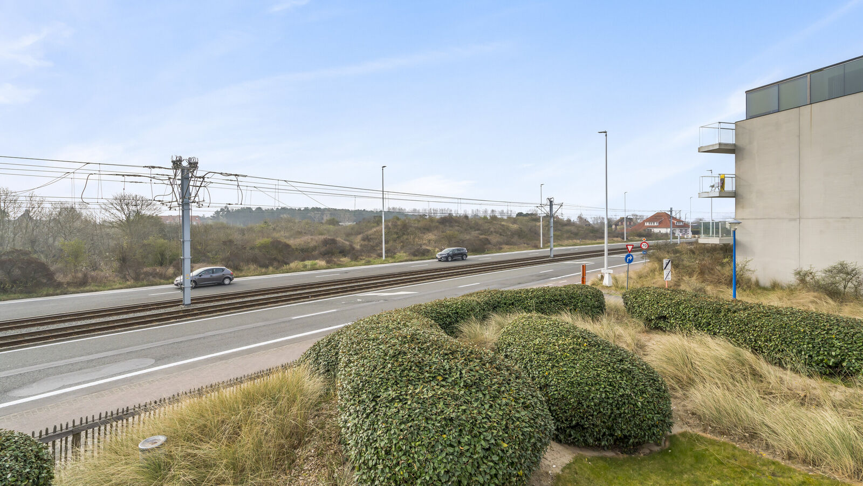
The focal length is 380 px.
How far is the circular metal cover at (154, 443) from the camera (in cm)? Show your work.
Endpoints: (138, 446), (167, 438)
Actual span ≈ 32.1 cm
Span in the image = √((167 − 138)² + (446 − 438)²) = 30 px
Distance = focal length × actual span ÷ span in the image = 380 × 32.1 ÷ 30 = 406.6 cm
